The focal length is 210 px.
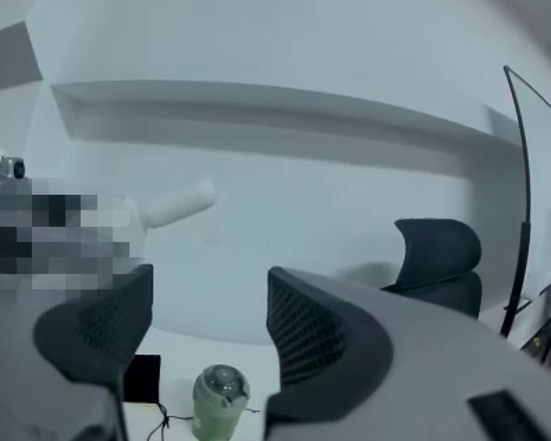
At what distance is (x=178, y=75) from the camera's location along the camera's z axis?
409 millimetres

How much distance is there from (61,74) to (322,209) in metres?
0.952

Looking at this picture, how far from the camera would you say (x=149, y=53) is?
0.379 meters

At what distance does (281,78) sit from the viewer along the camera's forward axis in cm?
47.0

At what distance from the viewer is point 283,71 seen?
18.47 inches

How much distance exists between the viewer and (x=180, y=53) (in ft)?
1.314

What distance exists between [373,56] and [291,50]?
0.905 feet

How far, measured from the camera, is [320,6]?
47.8 centimetres

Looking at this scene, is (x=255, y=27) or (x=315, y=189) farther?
(x=315, y=189)

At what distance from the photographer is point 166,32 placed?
38.1 centimetres

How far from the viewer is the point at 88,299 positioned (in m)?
0.048

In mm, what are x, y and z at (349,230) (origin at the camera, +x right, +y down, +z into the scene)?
(246, 37, 726)

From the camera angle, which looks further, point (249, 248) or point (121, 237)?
point (249, 248)

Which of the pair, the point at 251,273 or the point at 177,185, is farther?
the point at 251,273

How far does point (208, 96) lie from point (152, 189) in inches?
13.50

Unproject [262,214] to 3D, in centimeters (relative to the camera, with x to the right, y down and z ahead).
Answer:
(-4.0, -1.6, 65.6)

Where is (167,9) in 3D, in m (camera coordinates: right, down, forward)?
(-0.290, -0.635, 0.368)

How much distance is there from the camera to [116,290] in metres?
0.057

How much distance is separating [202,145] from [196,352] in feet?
1.983

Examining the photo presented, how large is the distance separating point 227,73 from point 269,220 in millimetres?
444

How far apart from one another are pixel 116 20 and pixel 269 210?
2.657 feet
